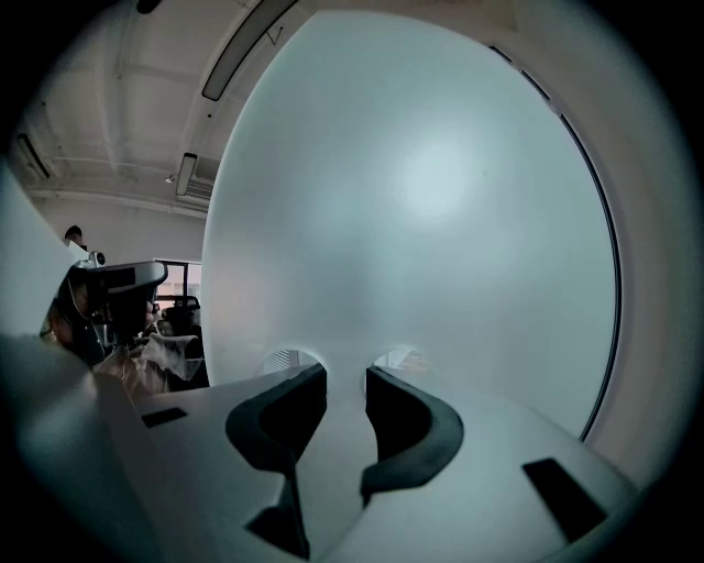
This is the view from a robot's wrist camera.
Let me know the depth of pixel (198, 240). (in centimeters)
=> 310.3cm
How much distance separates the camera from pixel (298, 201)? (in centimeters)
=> 14.2cm
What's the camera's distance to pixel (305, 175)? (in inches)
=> 5.6in
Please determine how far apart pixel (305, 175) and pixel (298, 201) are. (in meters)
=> 0.029m
